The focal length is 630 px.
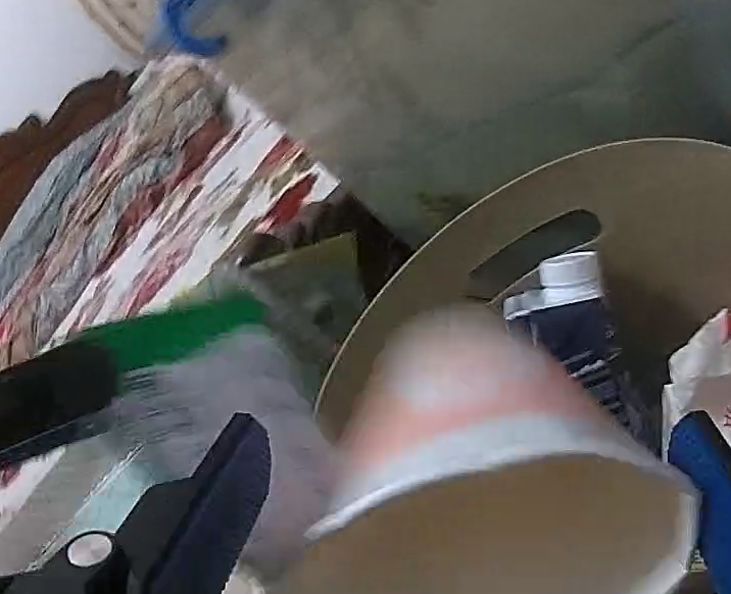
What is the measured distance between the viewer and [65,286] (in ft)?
4.73

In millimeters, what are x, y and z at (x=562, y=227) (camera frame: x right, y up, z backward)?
(94, 34, -291)

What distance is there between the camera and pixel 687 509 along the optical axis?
9.8 centimetres

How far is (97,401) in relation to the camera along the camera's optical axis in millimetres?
147

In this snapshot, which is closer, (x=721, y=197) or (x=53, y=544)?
(x=721, y=197)

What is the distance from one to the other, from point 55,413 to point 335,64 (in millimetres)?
287

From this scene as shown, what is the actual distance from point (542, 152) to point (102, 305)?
42.61 inches

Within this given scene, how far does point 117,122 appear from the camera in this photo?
202.2cm

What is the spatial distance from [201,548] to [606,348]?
0.721 feet

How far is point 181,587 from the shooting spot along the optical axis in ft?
0.28

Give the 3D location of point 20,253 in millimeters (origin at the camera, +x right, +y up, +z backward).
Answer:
(-1166, 130, -1884)

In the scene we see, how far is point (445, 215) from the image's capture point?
463mm

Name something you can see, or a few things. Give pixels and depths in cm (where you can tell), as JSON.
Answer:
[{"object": "round beige bin", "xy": [712, 195], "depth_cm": 22.0}, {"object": "pink paper cup", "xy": [482, 511]}, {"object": "blue-and-white carton", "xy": [574, 328], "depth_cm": 27.0}]

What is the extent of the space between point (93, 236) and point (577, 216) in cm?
143.5

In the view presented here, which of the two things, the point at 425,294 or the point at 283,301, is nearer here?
the point at 425,294

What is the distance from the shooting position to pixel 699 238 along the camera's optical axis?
0.24 m

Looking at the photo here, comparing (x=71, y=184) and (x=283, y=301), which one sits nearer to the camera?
(x=283, y=301)

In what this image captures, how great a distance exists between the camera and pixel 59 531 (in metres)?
0.41
